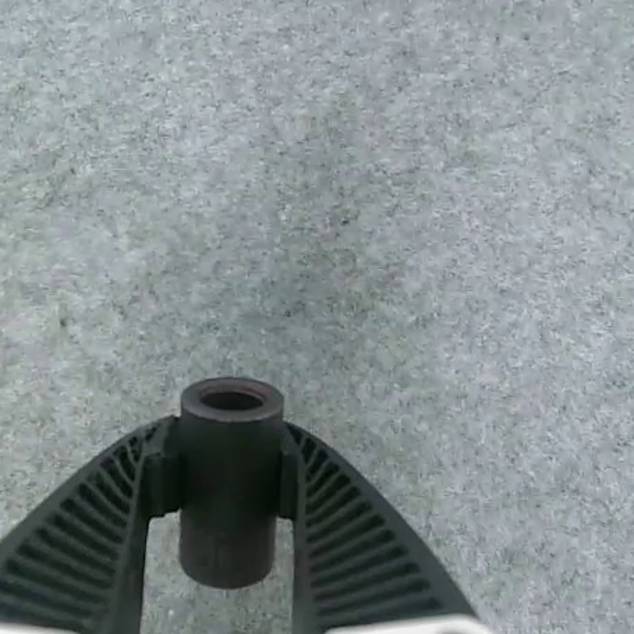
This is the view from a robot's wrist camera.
Taking its longest dimension, the black sleeve measures about 4.5 cm.
From the image, the width of the black sleeve is estimated at 2.0 cm.
